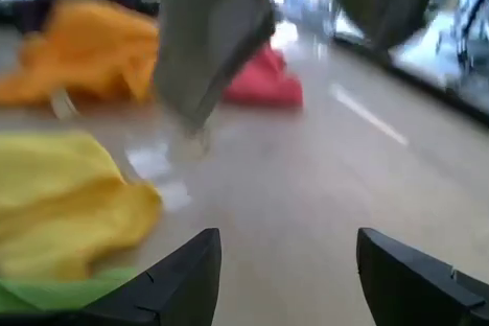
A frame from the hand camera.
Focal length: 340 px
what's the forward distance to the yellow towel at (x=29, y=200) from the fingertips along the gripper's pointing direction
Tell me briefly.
Something like 0.110m.
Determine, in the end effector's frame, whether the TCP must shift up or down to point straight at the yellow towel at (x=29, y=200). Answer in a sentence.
Move the gripper down.
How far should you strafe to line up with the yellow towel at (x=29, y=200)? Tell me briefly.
Looks like 0.164m to the left.
